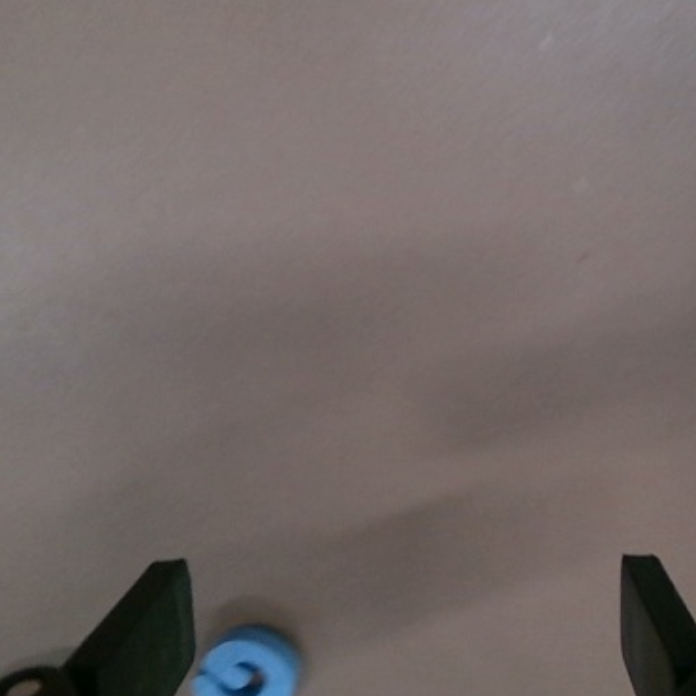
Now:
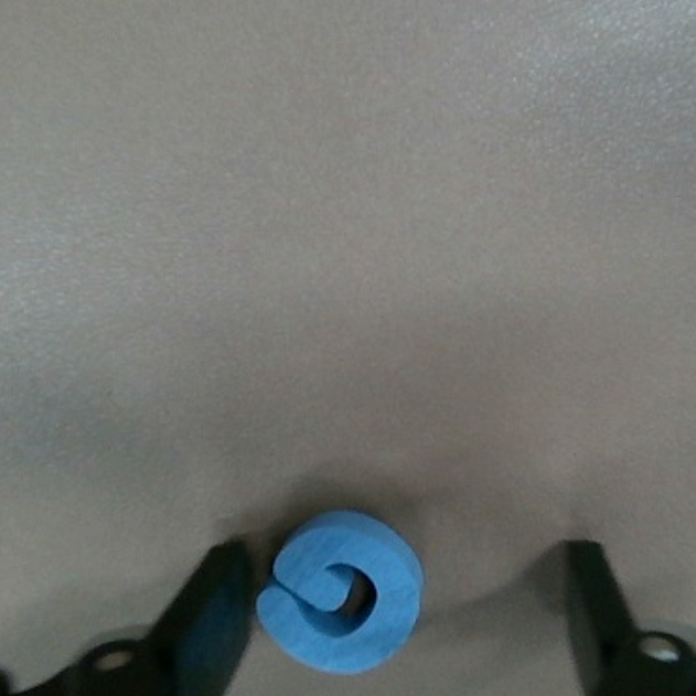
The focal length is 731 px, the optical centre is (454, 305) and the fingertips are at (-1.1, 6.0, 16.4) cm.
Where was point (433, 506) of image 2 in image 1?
[329, 618]
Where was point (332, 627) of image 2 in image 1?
out of view
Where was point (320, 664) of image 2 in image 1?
out of view
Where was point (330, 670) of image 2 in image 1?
out of view
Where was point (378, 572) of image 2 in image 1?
[268, 668]
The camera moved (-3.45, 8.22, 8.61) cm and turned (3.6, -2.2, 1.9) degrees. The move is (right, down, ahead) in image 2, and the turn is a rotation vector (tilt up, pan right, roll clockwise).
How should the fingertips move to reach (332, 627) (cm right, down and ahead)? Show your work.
In image 1: out of view, so can't triangulate
Estimated depth ≈ 14.7 cm
Right of the camera = (x − centre x) × depth ÷ focal length = (332 − 454) × 14.7 ÷ 731 = -2.5 cm
Down from the camera = (y − centre y) × depth ÷ focal length = (627 − 305) × 14.7 ÷ 731 = 6.5 cm
From the fingertips = (right, down, depth) − fingertips = (-2.5, 6.5, 14.7) − (-1.1, 6.0, 16.4) = (-1.4, 0.5, -1.7) cm
Between the fingers? yes
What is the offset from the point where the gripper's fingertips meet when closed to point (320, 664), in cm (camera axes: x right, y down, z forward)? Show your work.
In image 1: out of view, so can't triangulate
Estimated depth ≈ 14.4 cm
Right of the camera = (x − centre x) × depth ÷ focal length = (320 − 454) × 14.4 ÷ 731 = -2.6 cm
Down from the camera = (y − centre y) × depth ÷ focal length = (664 − 305) × 14.4 ÷ 731 = 7.1 cm
From the fingertips = (right, down, depth) − fingertips = (-2.6, 7.1, 14.4) − (-1.1, 6.0, 16.4) = (-1.5, 1.1, -2.0) cm
Between the fingers? yes
